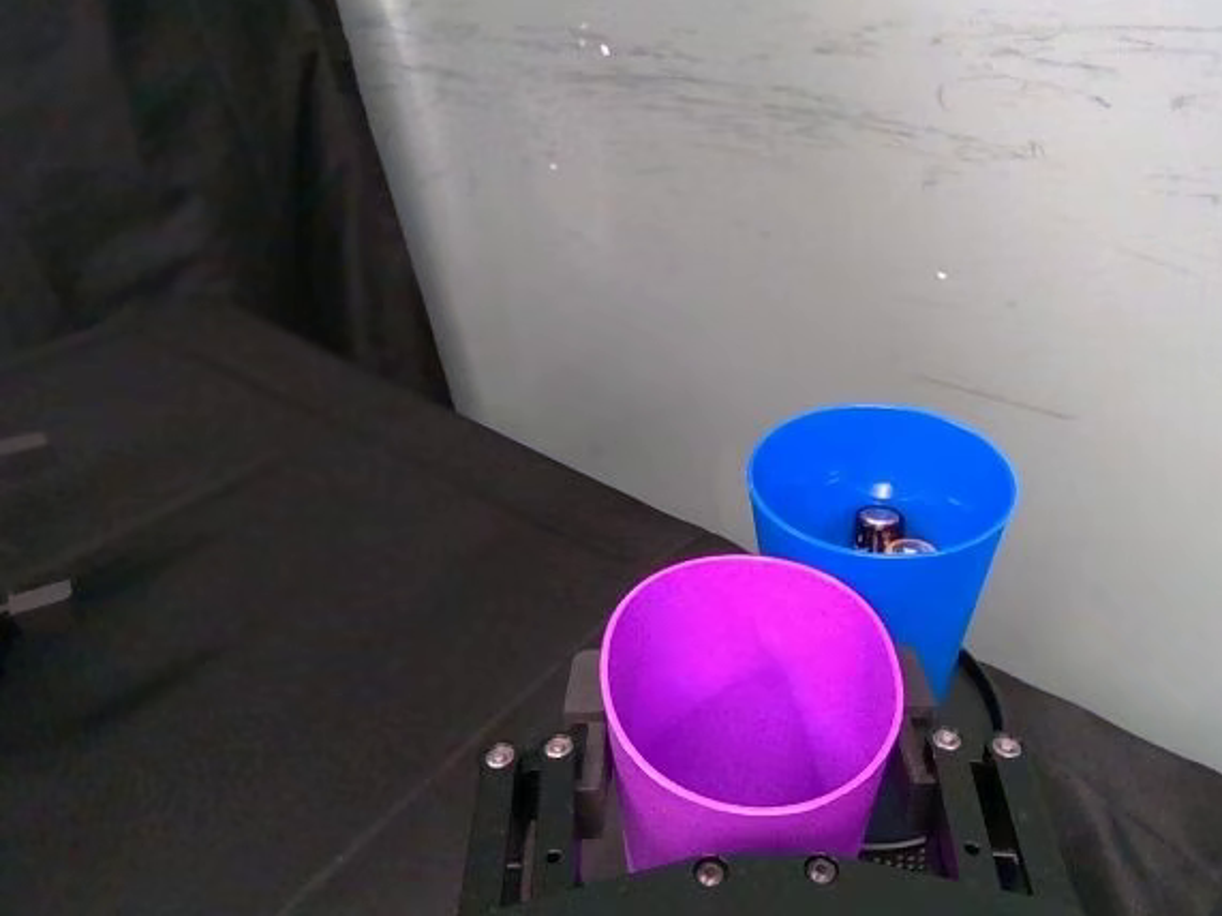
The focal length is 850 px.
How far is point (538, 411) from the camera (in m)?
1.046
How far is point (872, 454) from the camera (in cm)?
23.2
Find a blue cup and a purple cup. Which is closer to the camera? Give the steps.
Blue cup: pixel (829, 465), depth ≈ 23.1 cm
Purple cup: pixel (750, 670), depth ≈ 15.2 cm
Depths: 15.2 < 23.1
Closer to the camera: purple cup
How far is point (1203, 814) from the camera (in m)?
0.305
